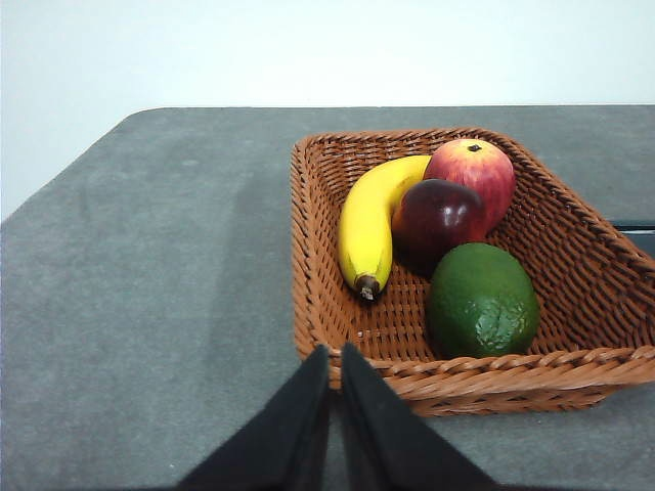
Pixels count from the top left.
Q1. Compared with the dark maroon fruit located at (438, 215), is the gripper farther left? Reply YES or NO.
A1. YES

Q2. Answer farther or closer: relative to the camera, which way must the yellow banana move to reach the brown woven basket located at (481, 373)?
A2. closer

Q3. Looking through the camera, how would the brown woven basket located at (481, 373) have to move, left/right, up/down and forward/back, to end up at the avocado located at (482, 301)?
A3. right 1.5 cm; up 2.4 cm; forward 4.4 cm

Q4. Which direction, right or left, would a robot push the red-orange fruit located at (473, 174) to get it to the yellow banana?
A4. left

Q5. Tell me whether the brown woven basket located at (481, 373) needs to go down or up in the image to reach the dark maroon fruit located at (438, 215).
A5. up

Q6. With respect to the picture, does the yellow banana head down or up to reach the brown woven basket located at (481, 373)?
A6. down

